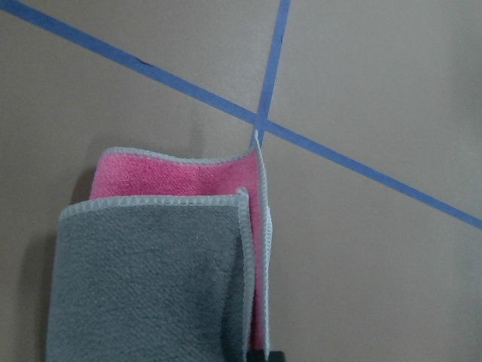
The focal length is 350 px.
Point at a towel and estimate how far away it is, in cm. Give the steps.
Position in the image: (153, 280)
Edges: (53, 275), (254, 275)
Apparent span = 254 - 53 = 201 px
Physical span ≈ 10.4 cm
Distance = focal length * physical span / apparent span = 350 * 10.4 / 201 = 18.1 cm
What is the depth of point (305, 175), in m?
0.29
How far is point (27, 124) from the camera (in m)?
0.20
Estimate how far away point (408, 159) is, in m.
0.35
